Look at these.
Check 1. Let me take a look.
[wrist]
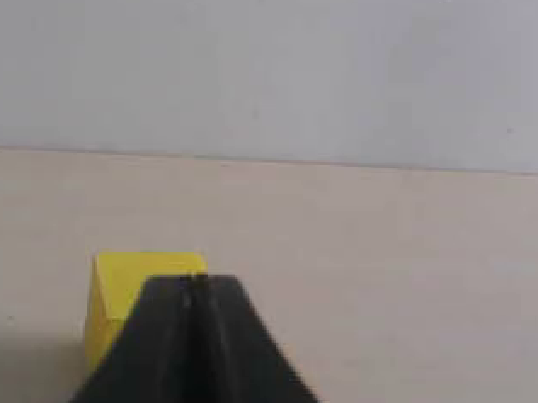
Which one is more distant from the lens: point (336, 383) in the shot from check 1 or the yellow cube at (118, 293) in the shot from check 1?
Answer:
point (336, 383) in the shot from check 1
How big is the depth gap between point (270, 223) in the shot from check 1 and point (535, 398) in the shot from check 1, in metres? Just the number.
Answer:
0.129
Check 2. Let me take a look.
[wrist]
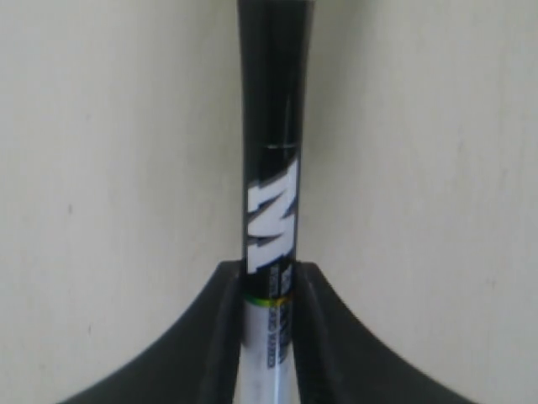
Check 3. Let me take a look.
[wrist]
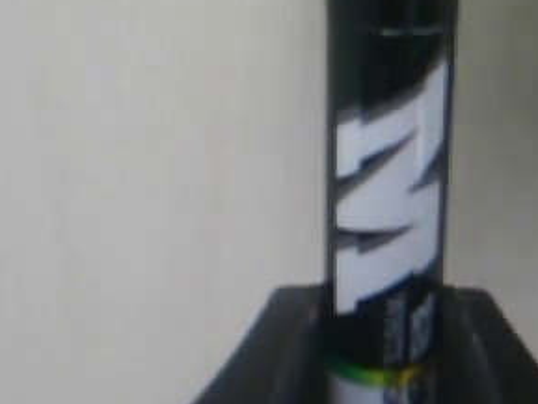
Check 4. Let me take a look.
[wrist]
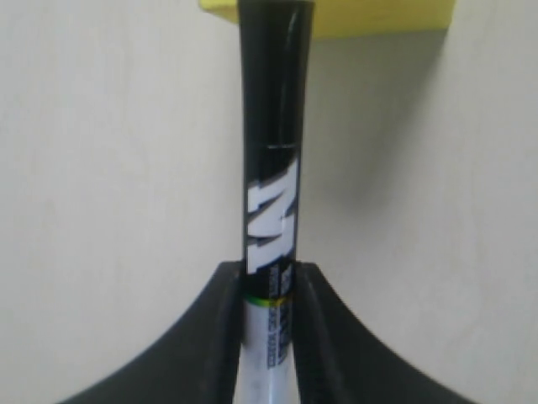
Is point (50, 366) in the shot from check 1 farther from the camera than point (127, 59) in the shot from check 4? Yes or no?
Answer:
Yes
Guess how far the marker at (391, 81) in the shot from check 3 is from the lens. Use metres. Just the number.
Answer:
0.082
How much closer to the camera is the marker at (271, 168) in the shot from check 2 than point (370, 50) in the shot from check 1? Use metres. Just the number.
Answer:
0.646
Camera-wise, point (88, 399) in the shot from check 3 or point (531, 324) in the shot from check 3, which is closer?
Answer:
point (531, 324) in the shot from check 3
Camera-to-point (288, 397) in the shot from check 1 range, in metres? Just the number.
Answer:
0.087
